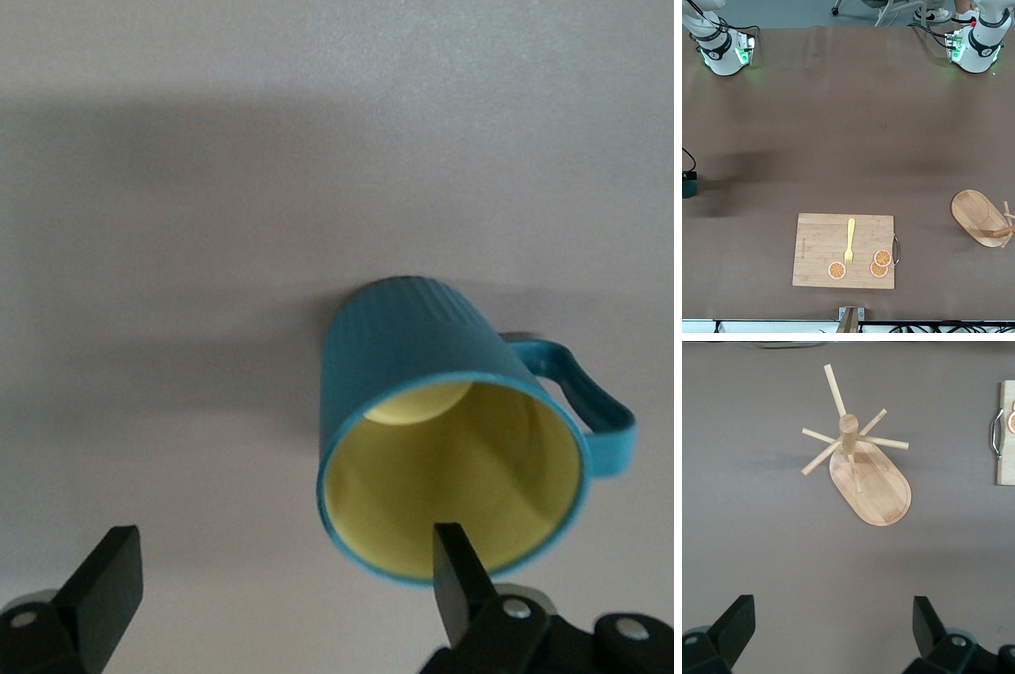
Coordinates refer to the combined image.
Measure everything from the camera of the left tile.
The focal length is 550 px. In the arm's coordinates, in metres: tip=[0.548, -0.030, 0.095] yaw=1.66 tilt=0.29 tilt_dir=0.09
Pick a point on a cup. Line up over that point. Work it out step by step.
Cup: pixel (432, 423)
Where the gripper would land: (297, 388)
Gap right in the picture ≈ 0.062 m
Gap up in the picture ≈ -0.016 m
Picture right, in the arm's axes = (cos(yaw), sin(yaw)) = (cos(1.66), sin(1.66)) = (-0.089, 0.996)
Picture up, in the arm's axes = (-sin(yaw), cos(yaw)) = (-0.996, -0.089)
Move = gap right * picture right + gap up * picture up = 0.062 * (-0.089, 0.996) + (-0.016) * (-0.996, -0.089) = (0.010, 0.063) m
Target = tip + move = (0.548, -0.030) + (0.010, 0.063) = (0.558, 0.033) m
Length of the move = sqrt(0.010^2 + 0.063^2) = 0.064 m
Already lined up (within 0.02 m)? 0.064 >= 0.02, so no
